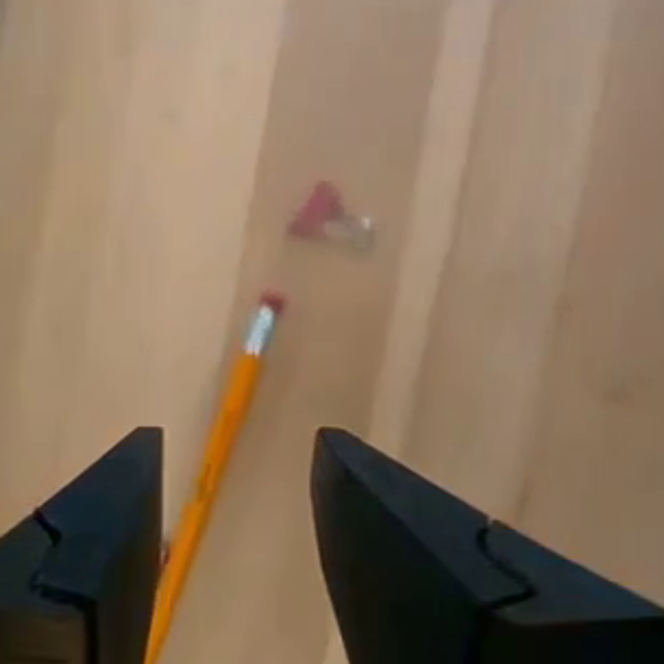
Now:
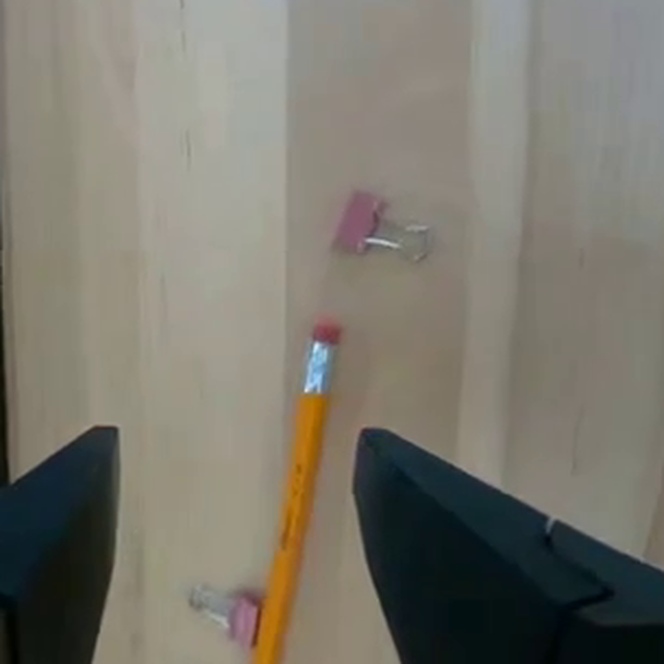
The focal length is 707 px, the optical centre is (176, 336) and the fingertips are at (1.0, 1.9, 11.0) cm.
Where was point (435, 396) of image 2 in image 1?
[357, 372]
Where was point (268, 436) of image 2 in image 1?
[201, 392]
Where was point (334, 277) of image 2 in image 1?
[287, 256]
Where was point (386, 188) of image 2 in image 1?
[346, 181]
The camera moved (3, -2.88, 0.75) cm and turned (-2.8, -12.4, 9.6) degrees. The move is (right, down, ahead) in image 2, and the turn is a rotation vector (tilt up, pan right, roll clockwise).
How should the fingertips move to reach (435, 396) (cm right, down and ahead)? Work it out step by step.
In image 1: (357, 372)
Lens distortion: small
With the camera's turn undone = (357, 372) rotated by (2.8, 12.4, -9.6) degrees = (533, 292)
Parallax in y = 292 − 396 = -104 px
Pixels from centre = 292 − 336 = -44 px
Depth = (focal length × move down − pixels from centre × move ahead) / parallax = (707 × (-2.88) − (-44) × 0.75) / (-104) = (-2036.16 − (-33)) / (-104) = -2003.16 / (-104) = 19.3 cm
Right of the camera = (x − centre x) × depth / focal length = (435 − 176) × 19.3 / 707 = 7.1 cm
Down from the camera = (y − centre y) × depth / focal length = (396 − 336) × 19.3 / 707 = 1.6 cm
From the fingertips = (right, down, depth) − fingertips = (7.1, 1.6, 19.3) − (1.0, 1.9, 11.0) = (6.1, -0.3, 8.3) cm
Between the fingers? no
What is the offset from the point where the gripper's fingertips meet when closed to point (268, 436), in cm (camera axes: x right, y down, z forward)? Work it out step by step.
In image 1: (201, 392)
Lens distortion: small
With the camera's turn undone = (201, 392) rotated by (2.8, 12.4, -9.6) degrees = (363, 340)
Parallax in y = 340 − 436 = -96 px
Pixels from centre = 340 − 336 = 4 px
Depth = (focal length × move down − pixels from centre × move ahead) / parallax = (707 × (-2.88) − 4 × 0.75) / (-96) = (-2036.16 − 3) / (-96) = -2039.16 / (-96) = 21.2 cm
Right of the camera = (x − centre x) × depth / focal length = (268 − 176) × 21.2 / 707 = 2.8 cm
Down from the camera = (y − centre y) × depth / focal length = (436 − 336) × 21.2 / 707 = 3.0 cm
From the fingertips = (right, down, depth) − fingertips = (2.8, 3.0, 21.2) − (1.0, 1.9, 11.0) = (1.8, 1.1, 10.2) cm
Between the fingers? no
